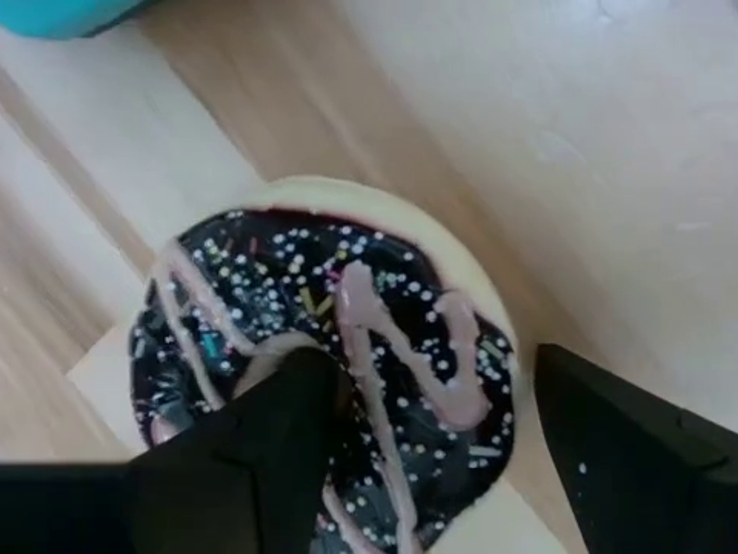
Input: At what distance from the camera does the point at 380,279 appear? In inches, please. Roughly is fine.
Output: ~3 inches
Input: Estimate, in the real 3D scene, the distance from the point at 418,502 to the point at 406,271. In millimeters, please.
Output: ~42 millimeters
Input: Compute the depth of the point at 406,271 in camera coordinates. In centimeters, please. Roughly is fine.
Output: ~8 centimeters
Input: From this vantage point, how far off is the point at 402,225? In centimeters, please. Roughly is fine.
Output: ~9 centimeters
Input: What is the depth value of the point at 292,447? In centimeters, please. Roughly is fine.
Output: ~8 centimeters
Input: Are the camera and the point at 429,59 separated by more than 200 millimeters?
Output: No
